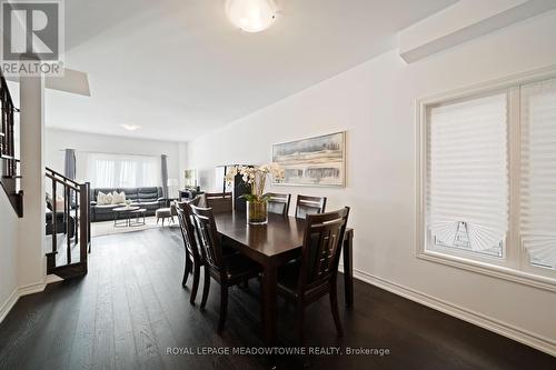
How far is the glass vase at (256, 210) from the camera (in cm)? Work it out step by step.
Edges: (256, 200), (256, 224)
Actual size ≈ 24.9 cm
Apparent size = 224 - 200 = 24 px
Focal length ≈ 220 px
Distance = focal length * actual size / apparent size = 220 * 24.9 / 24 = 228.2 cm
